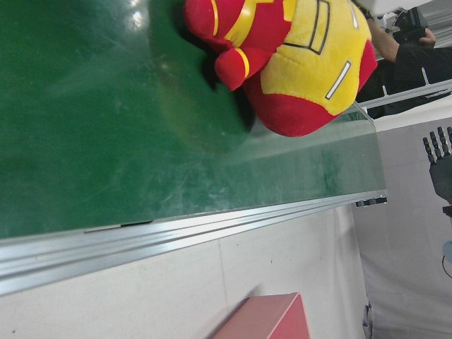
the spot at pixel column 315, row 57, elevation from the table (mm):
80
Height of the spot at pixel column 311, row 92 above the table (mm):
70
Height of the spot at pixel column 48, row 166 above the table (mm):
0
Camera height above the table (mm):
139
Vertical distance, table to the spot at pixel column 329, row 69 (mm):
87
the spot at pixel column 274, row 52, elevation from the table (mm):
52
